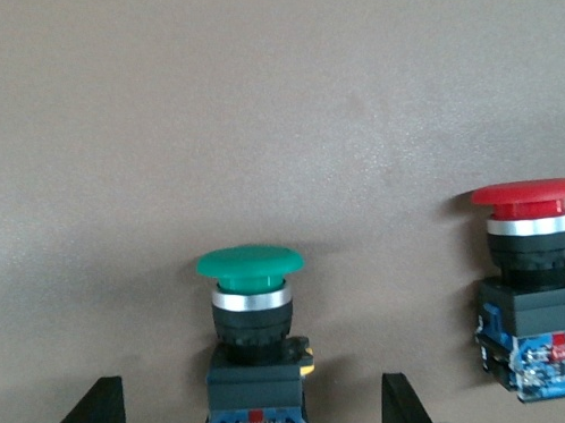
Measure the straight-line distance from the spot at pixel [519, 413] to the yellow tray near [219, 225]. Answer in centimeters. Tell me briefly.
This photo doesn't show any yellow tray.

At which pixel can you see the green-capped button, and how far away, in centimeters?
[251, 347], 15.2 centimetres

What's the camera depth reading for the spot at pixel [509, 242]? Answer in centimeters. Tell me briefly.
About 15.6 centimetres from the camera.

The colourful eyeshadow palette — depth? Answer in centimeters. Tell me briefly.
I don't see any colourful eyeshadow palette in this image.

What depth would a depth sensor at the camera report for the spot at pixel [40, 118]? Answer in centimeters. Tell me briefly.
Maybe 17.6 centimetres.

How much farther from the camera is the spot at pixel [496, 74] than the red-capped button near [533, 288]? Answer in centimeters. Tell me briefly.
Around 2.5 centimetres, I think.

